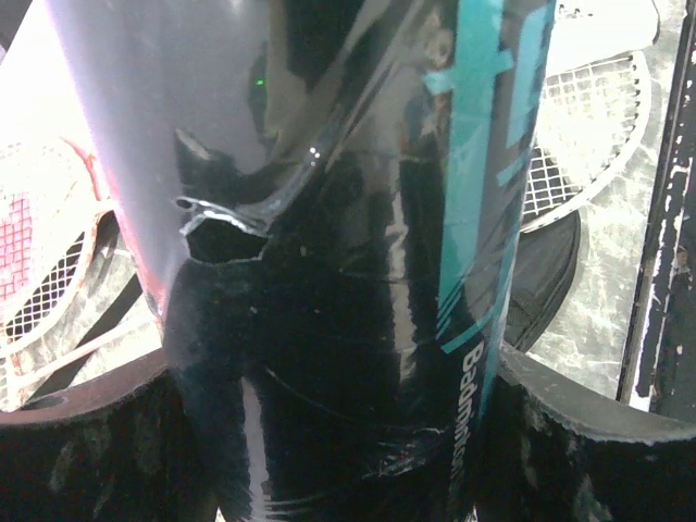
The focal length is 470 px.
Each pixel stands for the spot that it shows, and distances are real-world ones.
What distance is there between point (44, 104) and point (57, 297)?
182mm

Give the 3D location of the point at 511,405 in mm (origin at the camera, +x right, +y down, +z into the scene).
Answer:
(30, 26, 84)

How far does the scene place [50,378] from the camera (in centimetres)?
41.1

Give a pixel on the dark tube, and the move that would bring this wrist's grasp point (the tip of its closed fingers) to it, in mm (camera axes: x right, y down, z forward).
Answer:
[346,327], offset (-1, -9, -85)

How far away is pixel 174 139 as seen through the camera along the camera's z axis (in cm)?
5.6

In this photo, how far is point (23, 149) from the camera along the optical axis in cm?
44.1

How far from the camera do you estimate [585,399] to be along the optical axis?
7.8cm

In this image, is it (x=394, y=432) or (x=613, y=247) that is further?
(x=613, y=247)

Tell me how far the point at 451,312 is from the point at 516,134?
27 millimetres

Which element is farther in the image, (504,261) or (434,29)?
(504,261)

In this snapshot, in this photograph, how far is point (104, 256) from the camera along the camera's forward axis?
42.9cm

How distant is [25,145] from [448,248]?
1.637ft

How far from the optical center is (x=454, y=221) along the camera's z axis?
62mm

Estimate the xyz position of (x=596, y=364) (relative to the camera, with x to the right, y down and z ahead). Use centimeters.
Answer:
(14.6, 6.1, 26.7)

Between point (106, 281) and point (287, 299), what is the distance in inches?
16.22

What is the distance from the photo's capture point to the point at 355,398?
0.070m

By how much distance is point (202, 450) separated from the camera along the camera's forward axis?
90 millimetres

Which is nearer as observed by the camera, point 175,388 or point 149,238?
point 149,238
